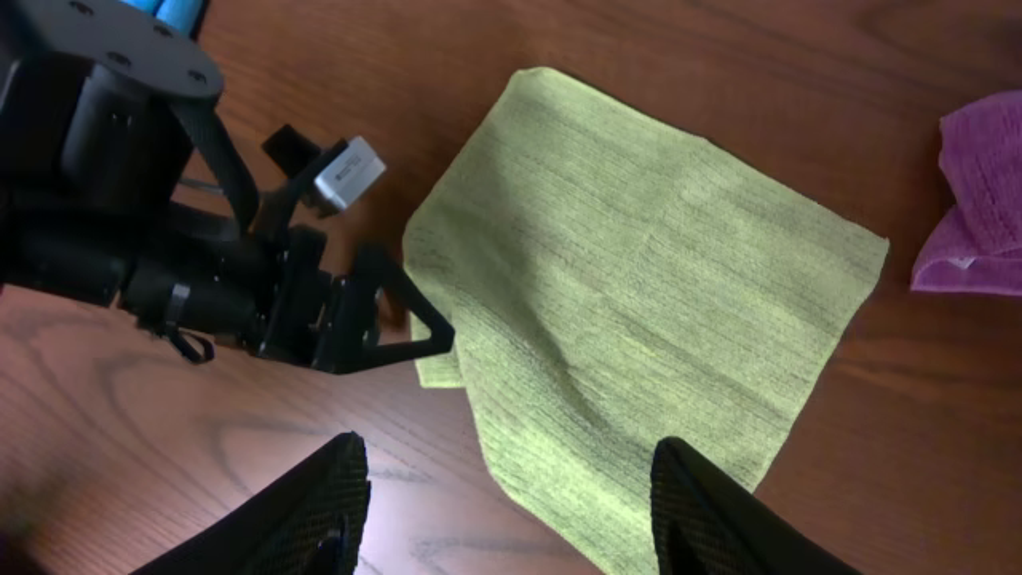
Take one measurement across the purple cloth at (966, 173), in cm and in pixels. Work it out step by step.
True size ≈ 12.6 cm
Edge pixels: (966, 106), (966, 291)
Apparent size = 291 - 106 = 185 px
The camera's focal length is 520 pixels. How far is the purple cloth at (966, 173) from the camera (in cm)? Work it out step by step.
Depth = focal length * true size / apparent size = 520 * 12.6 / 185 = 35.4 cm
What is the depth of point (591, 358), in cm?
37.0
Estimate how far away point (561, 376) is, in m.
0.367
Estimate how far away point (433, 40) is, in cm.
43.4
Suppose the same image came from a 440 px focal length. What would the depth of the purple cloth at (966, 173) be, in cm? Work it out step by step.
Depth = focal length * true size / apparent size = 440 * 12.6 / 185 = 30.0 cm
